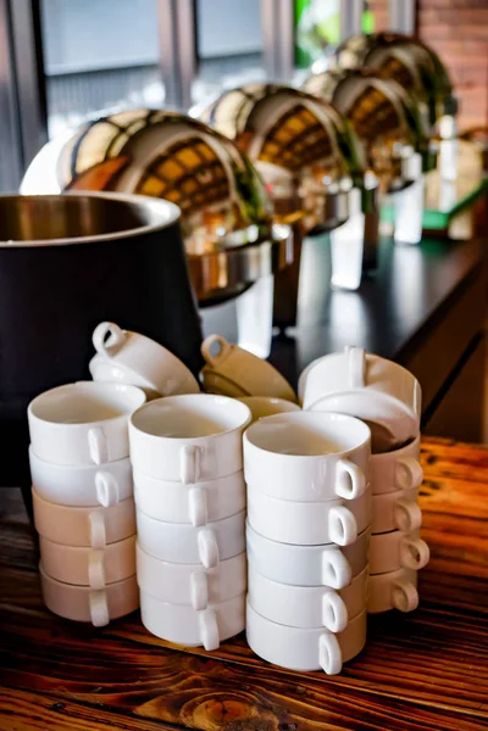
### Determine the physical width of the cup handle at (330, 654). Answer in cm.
Approximately 1.5 cm.

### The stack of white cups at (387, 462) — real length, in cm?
Probably 19.6 cm.

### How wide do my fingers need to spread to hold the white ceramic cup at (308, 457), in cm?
About 8.5 cm, judging by the image.

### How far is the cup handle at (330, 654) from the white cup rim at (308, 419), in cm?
Approximately 16.8 cm.

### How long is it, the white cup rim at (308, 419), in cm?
Approximately 8.9 cm.

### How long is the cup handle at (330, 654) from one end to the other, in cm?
I make the cup handle at (330, 654) about 2.9 cm.

